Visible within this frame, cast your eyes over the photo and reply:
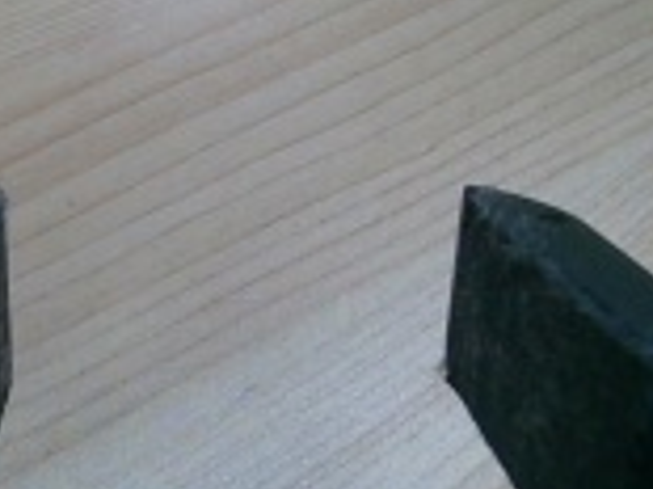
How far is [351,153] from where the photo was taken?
20.6 centimetres

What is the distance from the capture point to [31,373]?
6.55 inches

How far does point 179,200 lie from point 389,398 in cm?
5.9

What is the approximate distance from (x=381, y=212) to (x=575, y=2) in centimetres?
8.5

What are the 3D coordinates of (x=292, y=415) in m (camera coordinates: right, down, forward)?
(-0.007, 0.031, 0.171)

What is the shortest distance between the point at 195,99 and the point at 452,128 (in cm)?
5.8

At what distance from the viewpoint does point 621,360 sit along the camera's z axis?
0.256 ft

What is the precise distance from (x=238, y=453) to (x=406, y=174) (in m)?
0.073

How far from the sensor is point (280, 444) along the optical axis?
0.168m

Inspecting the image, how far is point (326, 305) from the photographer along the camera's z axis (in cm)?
18.5

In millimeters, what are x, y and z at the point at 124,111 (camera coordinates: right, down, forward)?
(-46, -30, 203)

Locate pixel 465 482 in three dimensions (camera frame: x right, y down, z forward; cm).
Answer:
(2.3, 4.2, 17.0)

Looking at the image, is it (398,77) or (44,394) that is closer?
(44,394)

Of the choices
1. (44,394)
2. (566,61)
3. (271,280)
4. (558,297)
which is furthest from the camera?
(566,61)

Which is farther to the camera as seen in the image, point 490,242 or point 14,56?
point 14,56

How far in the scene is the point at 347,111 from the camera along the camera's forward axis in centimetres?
21.2

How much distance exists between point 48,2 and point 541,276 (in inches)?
6.62

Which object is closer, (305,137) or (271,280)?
(271,280)

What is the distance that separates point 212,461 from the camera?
0.164 metres

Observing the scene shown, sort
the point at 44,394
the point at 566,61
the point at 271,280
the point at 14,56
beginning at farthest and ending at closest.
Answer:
the point at 566,61, the point at 14,56, the point at 271,280, the point at 44,394

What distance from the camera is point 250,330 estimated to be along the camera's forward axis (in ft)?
0.587

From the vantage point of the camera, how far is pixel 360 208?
0.650 feet
